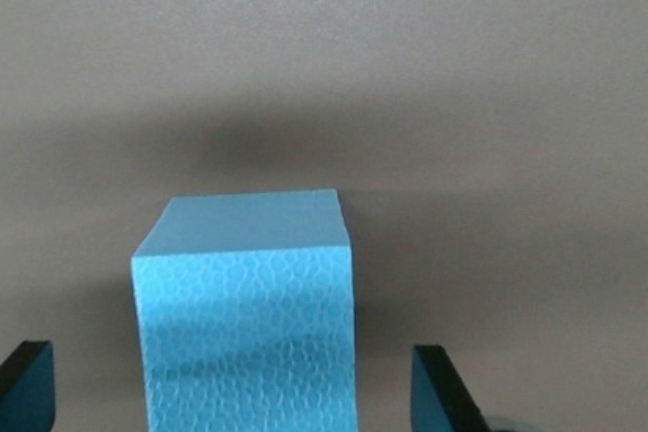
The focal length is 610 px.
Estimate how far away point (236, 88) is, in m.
0.204
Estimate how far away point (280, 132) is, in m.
0.207
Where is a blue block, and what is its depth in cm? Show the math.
Location: (242, 277)
Edges: (140, 329), (351, 319)
Size in pixels = √((351 - 140)² + (329 - 319)²) = 211 px
Real size ≈ 5.4 cm
Distance = focal length × real size / size in pixels = 610 × 5.4 / 211 = 15.6 cm
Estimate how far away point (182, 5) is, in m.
0.199
